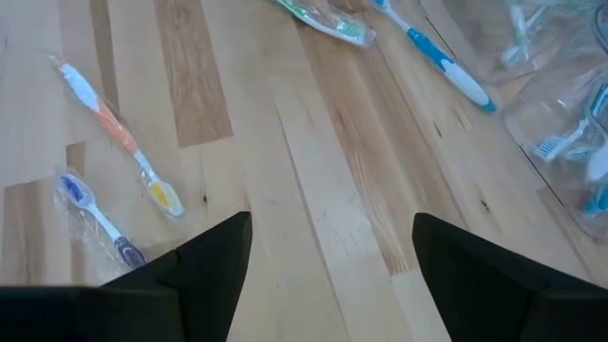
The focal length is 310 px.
* **shift to point the gripper at the blue toothbrush at (454, 72):** 13.6 centimetres to the right, 4.2 centimetres up
* **end effector approach distance the orange-accented toothbrush at (161, 191):** 12.0 centimetres
* **the blue toothbrush at (454, 72) ahead of fingertips along the tool axis:** 22.1 centimetres
* **the orange-accented toothbrush at (161, 191) side relative to gripper (left/right):** left
